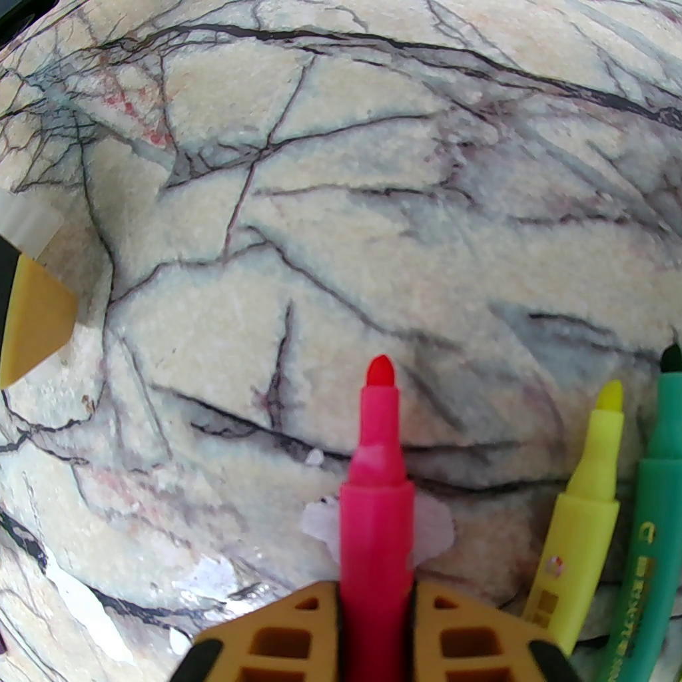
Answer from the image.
To move the green pen located at <667, 467> toward the middle of the image, do I slide it left or right? Left.
Going by the picture, should the green pen located at <667, 467> be shifted right or left to make it less off-centre? Left.
If this photo were rotated a quarter turn counterclockwise, would the yellow pen located at <587, 507> end up below or above the pink pen located at <377, 493>? Above.
If this photo were rotated 90 degrees counterclockwise, would the yellow pen located at <587, 507> be below or above the pink pen located at <377, 493>? Above.
